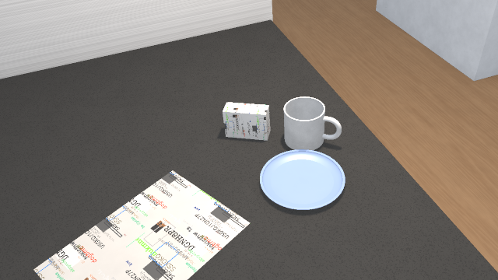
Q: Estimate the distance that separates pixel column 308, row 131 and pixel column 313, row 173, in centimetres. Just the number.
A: 8.4
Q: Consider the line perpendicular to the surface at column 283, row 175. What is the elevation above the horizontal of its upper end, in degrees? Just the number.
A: 90
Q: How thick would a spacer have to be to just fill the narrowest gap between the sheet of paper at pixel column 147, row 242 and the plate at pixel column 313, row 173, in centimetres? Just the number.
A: 5.7
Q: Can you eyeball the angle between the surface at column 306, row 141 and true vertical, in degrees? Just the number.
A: 0
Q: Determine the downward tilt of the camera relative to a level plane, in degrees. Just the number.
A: 40
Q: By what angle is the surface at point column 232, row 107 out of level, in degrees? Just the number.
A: 1
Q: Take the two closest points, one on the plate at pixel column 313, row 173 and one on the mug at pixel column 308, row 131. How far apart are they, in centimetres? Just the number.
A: 0.6
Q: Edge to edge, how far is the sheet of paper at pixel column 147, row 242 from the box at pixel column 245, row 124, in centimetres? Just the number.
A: 13.9
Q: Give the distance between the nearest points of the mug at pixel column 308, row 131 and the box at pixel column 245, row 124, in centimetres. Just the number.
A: 3.4
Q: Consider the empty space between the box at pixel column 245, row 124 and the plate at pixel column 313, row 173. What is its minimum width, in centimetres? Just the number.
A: 5.9
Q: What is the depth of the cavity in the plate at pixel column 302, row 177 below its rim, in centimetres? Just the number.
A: 0.8
